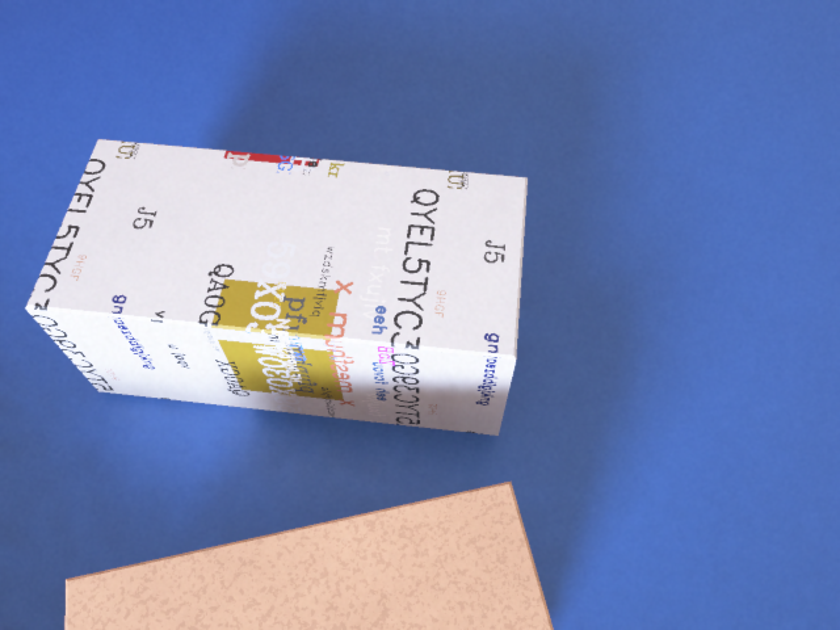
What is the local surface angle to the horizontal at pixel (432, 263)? About 0°.
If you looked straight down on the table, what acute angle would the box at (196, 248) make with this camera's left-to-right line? About 7°.
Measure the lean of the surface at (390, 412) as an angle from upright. About 0°.
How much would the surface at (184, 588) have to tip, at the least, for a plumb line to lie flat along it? About 90°.
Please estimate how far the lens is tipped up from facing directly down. About 30°.
